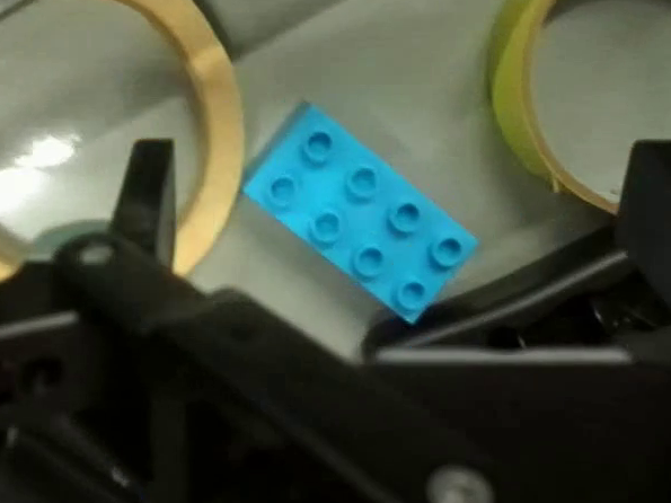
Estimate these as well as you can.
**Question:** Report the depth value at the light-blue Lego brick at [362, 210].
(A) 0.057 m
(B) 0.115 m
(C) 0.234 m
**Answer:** (C) 0.234 m

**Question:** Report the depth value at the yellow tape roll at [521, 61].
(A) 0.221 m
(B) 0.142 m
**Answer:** (A) 0.221 m

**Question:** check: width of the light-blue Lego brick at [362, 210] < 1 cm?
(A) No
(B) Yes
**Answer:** (A) No

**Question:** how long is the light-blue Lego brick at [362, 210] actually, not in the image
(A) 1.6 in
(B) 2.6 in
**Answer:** (B) 2.6 in

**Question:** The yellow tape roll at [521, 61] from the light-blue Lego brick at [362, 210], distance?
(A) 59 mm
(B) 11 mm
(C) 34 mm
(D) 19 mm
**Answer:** (A) 59 mm

